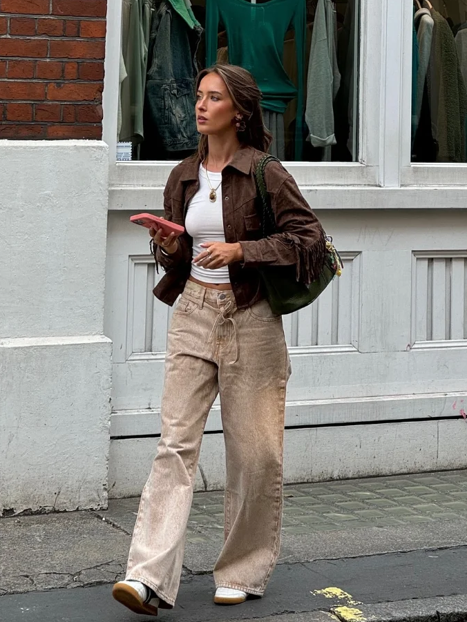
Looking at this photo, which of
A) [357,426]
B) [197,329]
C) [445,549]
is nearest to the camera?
[197,329]

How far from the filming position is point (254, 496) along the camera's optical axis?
449 cm

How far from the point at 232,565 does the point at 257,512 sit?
27cm

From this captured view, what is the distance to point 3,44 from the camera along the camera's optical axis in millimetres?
5828

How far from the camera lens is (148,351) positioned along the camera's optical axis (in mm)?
6485

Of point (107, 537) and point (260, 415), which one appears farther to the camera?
point (107, 537)

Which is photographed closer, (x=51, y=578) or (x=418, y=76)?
(x=51, y=578)

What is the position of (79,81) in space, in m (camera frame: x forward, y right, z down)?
(5.97, -0.81, -1.21)

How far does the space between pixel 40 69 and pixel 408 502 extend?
3.12 meters

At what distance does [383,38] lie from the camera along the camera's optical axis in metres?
7.04

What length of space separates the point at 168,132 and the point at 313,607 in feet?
10.8

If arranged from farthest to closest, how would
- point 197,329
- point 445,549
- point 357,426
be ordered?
point 357,426 → point 445,549 → point 197,329

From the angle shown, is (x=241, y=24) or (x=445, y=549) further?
(x=241, y=24)

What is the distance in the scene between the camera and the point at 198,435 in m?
4.42

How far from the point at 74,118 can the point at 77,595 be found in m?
2.55

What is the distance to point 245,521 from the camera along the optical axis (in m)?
4.53

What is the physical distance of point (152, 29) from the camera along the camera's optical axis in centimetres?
680

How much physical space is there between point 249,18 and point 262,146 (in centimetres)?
266

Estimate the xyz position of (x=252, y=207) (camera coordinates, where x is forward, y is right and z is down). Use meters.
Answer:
(4.40, 0.07, -0.40)

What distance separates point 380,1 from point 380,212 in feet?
4.36

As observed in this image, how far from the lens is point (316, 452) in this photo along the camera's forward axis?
22.1 ft

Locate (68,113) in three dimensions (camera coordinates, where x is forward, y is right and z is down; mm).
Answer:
(5957, -873, -1042)

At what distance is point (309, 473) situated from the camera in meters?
6.74
